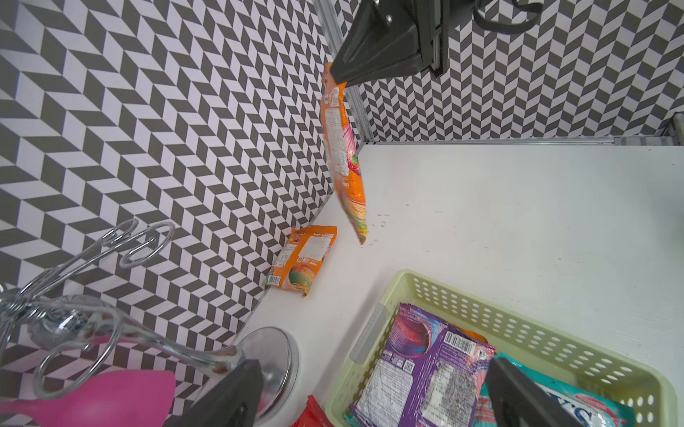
How far away from the viewer does the surface at 340,62 sit, in cm? No need to be exact.
22
In terms of depth, which comes first from the camera: the surface at 103,231 or the surface at 504,173?
surface at 103,231
i need the depth for the surface at 478,102
Measure in cm. No need to be exact.
60
please estimate depth for the surface at 253,210
Measure in cm. No need to be exact.
52
